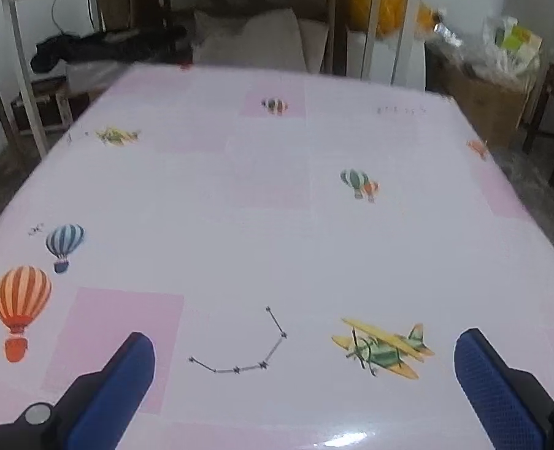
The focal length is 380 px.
[request] Which sits further from the lens, the spot at (524, 354) or the pink desk near (279, 222)?
a. the spot at (524, 354) b. the pink desk near (279, 222)
[reply] b.
[request] Could you estimate how far the spot at (323, 446) is from the camera?
a. 11.4 centimetres b. 19.6 centimetres
[reply] b.
[request] the spot at (72, 357) vs the spot at (264, 140), which is further away
a. the spot at (264, 140) b. the spot at (72, 357)
[reply] a.
[request] Depth reading at the spot at (397, 157)?
a. 26.4 centimetres b. 15.9 centimetres c. 43.9 centimetres
[reply] c.
[request] How far from the camera would you say the spot at (61, 187) is?
a. 156.9 centimetres b. 38.6 centimetres c. 77.8 centimetres d. 19.1 centimetres
[reply] b.
